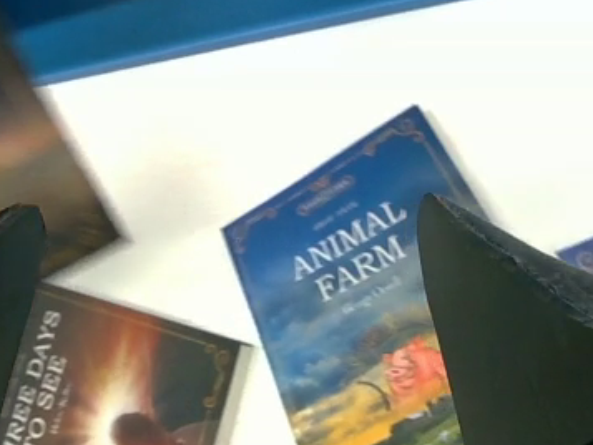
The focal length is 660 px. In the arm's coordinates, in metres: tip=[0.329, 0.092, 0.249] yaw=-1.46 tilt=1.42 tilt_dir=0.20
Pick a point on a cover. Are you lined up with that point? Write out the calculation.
Cover: pixel (323, 253)
Spot straight below the gripper: (478, 370)
Offset right in the picture ≈ -0.072 m
Offset up in the picture ≈ 0.069 m
Picture right, in the arm's axes = (cos(yaw), sin(yaw)) = (cos(-1.46), sin(-1.46)) = (0.111, -0.994)
Picture up, in the arm's axes = (-sin(yaw), cos(yaw)) = (0.994, 0.111)
Move = offset right × picture right + offset up × picture up = -0.072 × (0.111, -0.994) + 0.069 × (0.994, 0.111) = (0.061, 0.079) m
Target = tip + move = (0.329, 0.092) + (0.061, 0.079) = (0.390, 0.171) m
Distance to move = √(0.061² + 0.079²) = 0.100 m
Lined up (within 0.02 m)? 0.100 ≥ 0.02, so no
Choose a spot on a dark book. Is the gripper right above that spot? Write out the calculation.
Dark book: pixel (112, 430)
Spot straight below the gripper: (478, 370)
Offset right in the picture ≈ -0.223 m
Offset up in the picture ≈ -0.014 m
Picture right, in the arm's axes = (cos(yaw), sin(yaw)) = (cos(-1.46), sin(-1.46)) = (0.111, -0.994)
Picture up, in the arm's axes = (-sin(yaw), cos(yaw)) = (0.994, 0.111)
Move = offset right × picture right + offset up × picture up = -0.223 × (0.111, -0.994) + (-0.014) × (0.994, 0.111) = (-0.039, 0.220) m
Target = tip + move = (0.329, 0.092) + (-0.039, 0.220) = (0.290, 0.312) m
Distance to move = √((-0.039)² + 0.220²) = 0.223 m
Lined up (within 0.02 m)? 0.223 ≥ 0.02, so no
